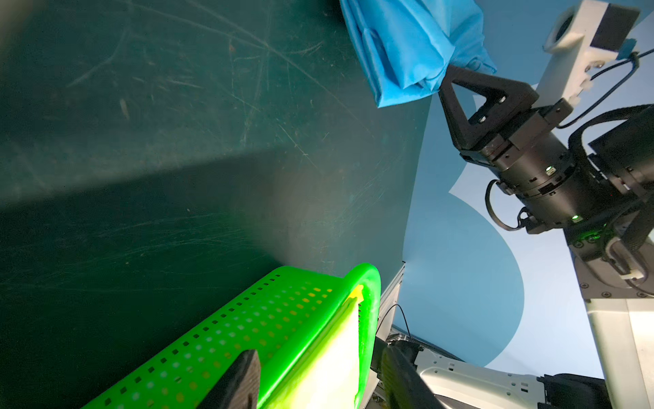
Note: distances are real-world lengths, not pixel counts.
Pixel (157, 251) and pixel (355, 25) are 216 mm apart.
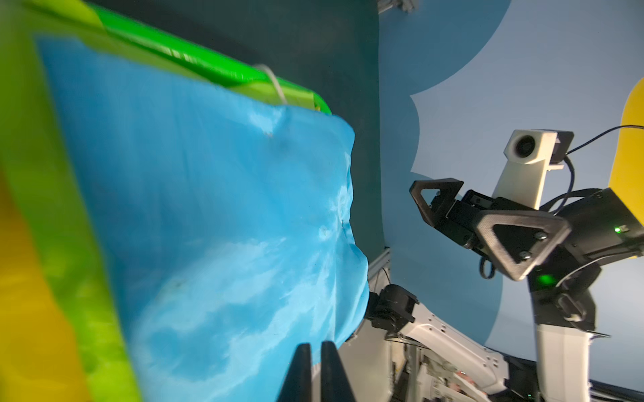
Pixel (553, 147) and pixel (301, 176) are 262 mm apart.
